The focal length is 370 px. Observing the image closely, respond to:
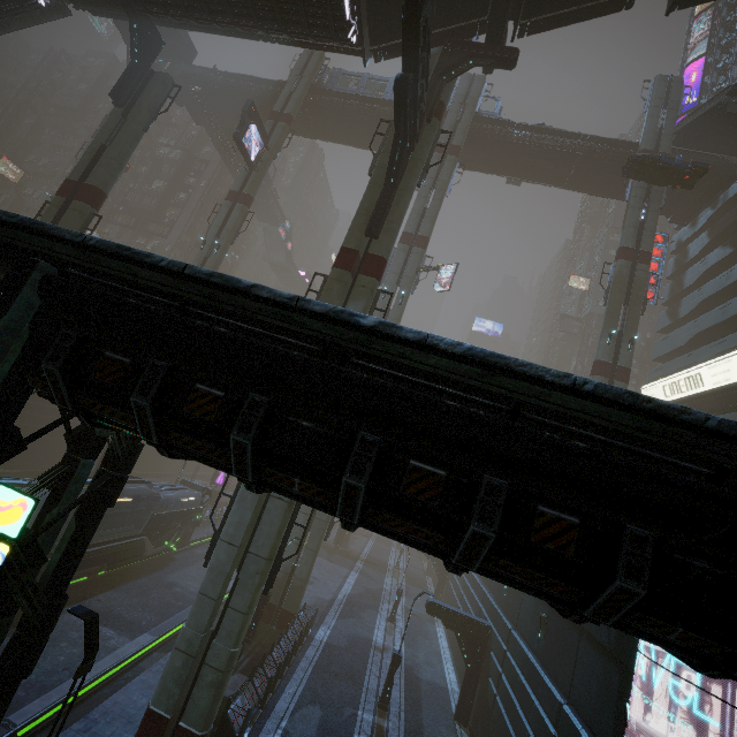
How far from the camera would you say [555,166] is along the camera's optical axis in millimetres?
33531

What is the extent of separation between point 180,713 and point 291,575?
406 inches

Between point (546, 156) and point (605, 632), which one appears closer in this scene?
point (605, 632)

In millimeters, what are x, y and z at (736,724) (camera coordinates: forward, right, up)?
(6625, 6615, -6408)

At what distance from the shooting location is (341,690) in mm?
18516

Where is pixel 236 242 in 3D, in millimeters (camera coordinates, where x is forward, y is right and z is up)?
(68062, -24354, 23290)

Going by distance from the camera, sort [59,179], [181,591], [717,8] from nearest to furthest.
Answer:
1. [181,591]
2. [717,8]
3. [59,179]

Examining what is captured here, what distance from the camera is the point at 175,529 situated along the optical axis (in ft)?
87.8

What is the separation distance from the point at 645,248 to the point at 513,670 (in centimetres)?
2756

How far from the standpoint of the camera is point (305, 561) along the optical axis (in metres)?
22.8

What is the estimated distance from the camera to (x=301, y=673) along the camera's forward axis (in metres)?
18.7

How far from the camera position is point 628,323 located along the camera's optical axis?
81.9ft

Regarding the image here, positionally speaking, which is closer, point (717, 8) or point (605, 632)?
point (605, 632)

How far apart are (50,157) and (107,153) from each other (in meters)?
62.8

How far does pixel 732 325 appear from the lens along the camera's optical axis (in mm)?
27281

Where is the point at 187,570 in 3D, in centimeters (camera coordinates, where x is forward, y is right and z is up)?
(2778, -1367, -1524)

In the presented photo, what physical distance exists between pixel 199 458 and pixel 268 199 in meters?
57.1

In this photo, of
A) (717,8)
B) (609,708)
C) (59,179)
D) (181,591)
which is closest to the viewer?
(609,708)

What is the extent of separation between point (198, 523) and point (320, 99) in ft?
132

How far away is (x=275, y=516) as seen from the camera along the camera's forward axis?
13.3 meters

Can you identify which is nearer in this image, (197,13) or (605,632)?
(605,632)

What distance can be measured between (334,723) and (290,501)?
11030 mm

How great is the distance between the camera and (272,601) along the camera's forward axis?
73.1 ft
